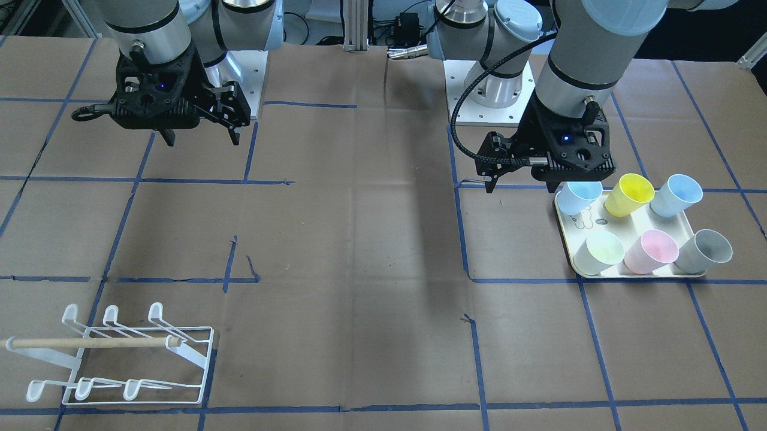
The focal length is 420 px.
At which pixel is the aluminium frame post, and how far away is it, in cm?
(355, 11), 109.0 cm
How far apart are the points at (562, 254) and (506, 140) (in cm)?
47.8
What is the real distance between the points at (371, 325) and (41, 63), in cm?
112.5
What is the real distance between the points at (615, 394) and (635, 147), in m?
0.631
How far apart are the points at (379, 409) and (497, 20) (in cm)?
84.6
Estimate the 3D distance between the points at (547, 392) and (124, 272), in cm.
85.1
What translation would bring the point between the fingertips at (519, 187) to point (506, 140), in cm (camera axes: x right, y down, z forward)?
-4.4, -5.1, -8.8
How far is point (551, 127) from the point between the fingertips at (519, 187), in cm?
17.4
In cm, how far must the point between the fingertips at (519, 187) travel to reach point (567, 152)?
18.2
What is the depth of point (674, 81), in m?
1.198
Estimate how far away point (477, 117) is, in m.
1.081
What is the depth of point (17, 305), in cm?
79.8
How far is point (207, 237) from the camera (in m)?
0.886
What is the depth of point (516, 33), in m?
0.926
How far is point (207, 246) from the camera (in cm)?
87.2
